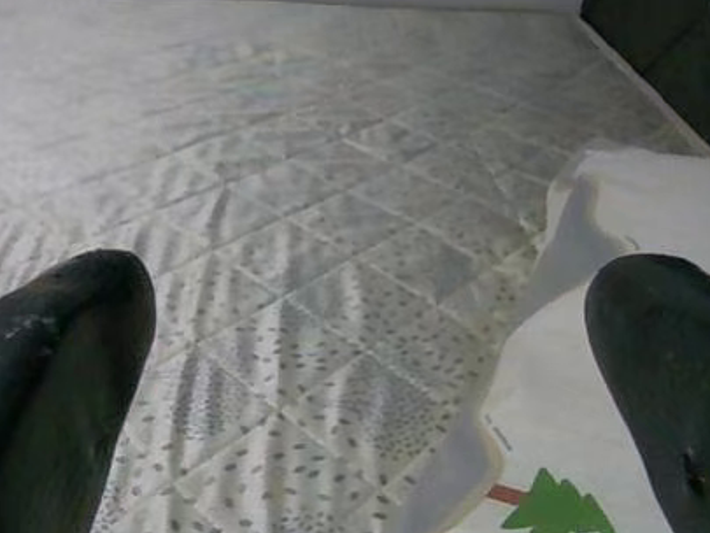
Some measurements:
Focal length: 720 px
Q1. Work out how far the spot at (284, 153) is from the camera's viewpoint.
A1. Approx. 85.8 cm

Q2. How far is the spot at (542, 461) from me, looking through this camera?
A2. Approx. 36.4 cm

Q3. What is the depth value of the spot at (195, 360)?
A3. Approx. 57.8 cm

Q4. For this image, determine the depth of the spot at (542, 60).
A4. Approx. 116.5 cm

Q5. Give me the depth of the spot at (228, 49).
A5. Approx. 110.0 cm

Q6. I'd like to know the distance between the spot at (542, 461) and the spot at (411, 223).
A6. Approx. 42.9 cm

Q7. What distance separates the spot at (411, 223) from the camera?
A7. Approx. 76.6 cm

